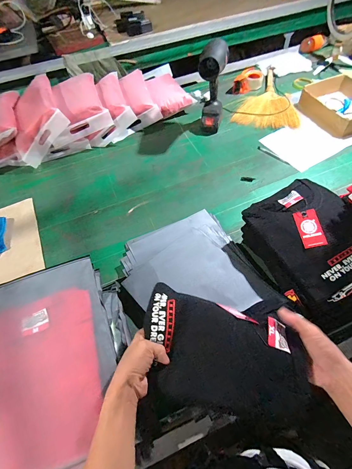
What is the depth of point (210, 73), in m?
0.894
